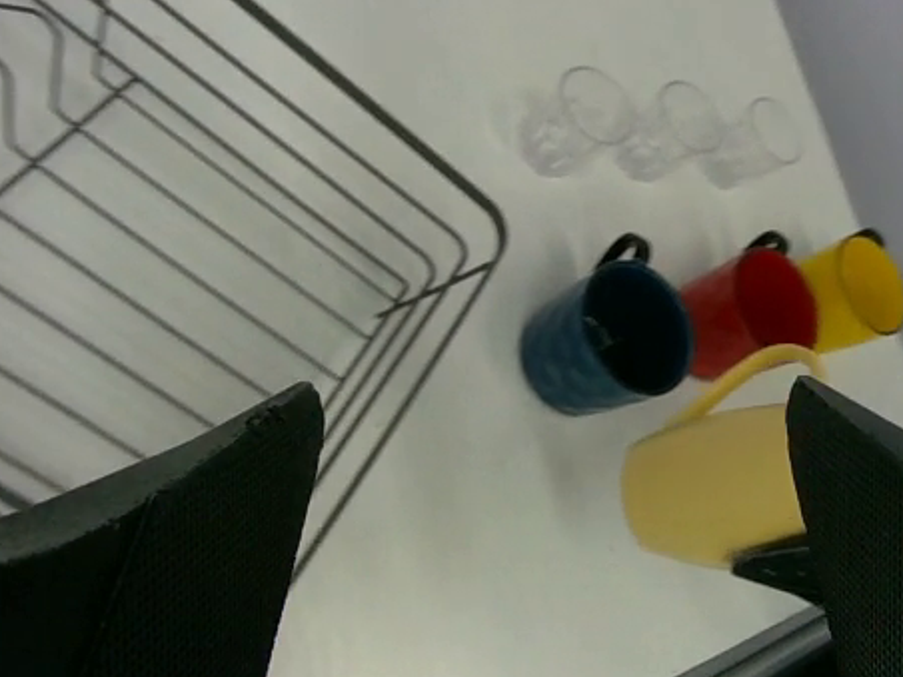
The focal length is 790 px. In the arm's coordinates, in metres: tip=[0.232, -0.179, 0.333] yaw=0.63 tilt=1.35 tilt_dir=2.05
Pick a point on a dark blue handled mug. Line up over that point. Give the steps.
Dark blue handled mug: pixel (596, 370)
Going straight down, the gripper lands at: (217, 558)
Error right in the image ≈ 0.185 m
Error up in the image ≈ 0.113 m
Image right, in the arm's axes = (cos(yaw), sin(yaw)) = (cos(0.63), sin(0.63)) = (0.808, 0.589)
Image up, in the arm's axes = (-sin(yaw), cos(yaw)) = (-0.589, 0.808)
Move = error right · image right + error up · image up = 0.185 · (0.808, 0.589) + 0.113 · (-0.589, 0.808) = (0.083, 0.200) m
New position = tip + move = (0.232, -0.179) + (0.083, 0.200) = (0.315, 0.021) m
Distance to move = √(0.083² + 0.200²) = 0.217 m
Already lined up (within 0.02 m)? 0.217 ≥ 0.02, so no
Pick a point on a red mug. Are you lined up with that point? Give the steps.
Red mug: pixel (734, 310)
Going straight down, the gripper lands at: (217, 558)
Error right in the image ≈ 0.300 m
Error up in the image ≈ 0.176 m
Image right, in the arm's axes = (cos(yaw), sin(yaw)) = (cos(0.63), sin(0.63)) = (0.808, 0.589)
Image up, in the arm's axes = (-sin(yaw), cos(yaw)) = (-0.589, 0.808)
Move = error right · image right + error up · image up = 0.300 · (0.808, 0.589) + 0.176 · (-0.589, 0.808) = (0.139, 0.319) m
New position = tip + move = (0.232, -0.179) + (0.139, 0.319) = (0.371, 0.140) m
Distance to move = √(0.139² + 0.319²) = 0.348 m
Lined up (within 0.02 m)? 0.348 ≥ 0.02, so no
